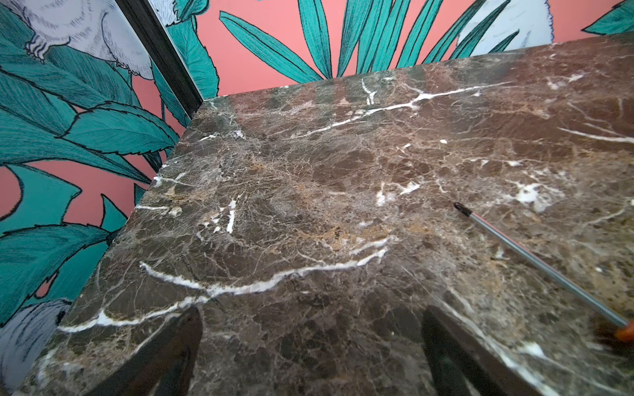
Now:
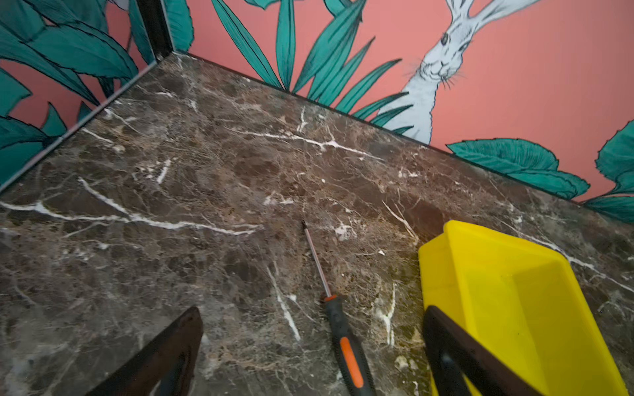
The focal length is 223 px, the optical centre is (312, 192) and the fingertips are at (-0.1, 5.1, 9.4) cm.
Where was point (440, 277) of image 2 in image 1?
out of view
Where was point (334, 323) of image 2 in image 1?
out of view
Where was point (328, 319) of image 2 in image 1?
out of view
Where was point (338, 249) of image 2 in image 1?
[550, 227]
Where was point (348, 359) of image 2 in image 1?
out of view
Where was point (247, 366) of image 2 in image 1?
out of view
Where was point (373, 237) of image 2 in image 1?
[596, 183]
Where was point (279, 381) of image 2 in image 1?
out of view
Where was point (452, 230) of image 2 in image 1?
out of view
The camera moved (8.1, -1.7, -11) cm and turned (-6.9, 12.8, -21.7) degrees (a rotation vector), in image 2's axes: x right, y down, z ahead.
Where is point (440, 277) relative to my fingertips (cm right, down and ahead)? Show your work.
Same point in image 1: out of view, so can't triangulate
Estimated depth ≈ 27.4 cm
Right of the camera ≈ 15.9 cm
Down from the camera ≈ 9.7 cm
From the fingertips = (right, down, depth) - fingertips = (15.9, 9.7, 27.4) - (-0.1, 5.1, 9.4) = (16.0, 4.6, 18.0) cm
Between the fingers? no
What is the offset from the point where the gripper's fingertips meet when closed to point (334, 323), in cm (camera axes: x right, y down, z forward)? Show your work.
Same point in image 1: out of view, so can't triangulate
Estimated depth ≈ 24.8 cm
Right of the camera ≈ 2.5 cm
Down from the camera ≈ 13.7 cm
From the fingertips = (right, down, depth) - fingertips = (2.5, 13.7, 24.8) - (-0.1, 5.1, 9.4) = (2.6, 8.6, 15.4) cm
Between the fingers? no
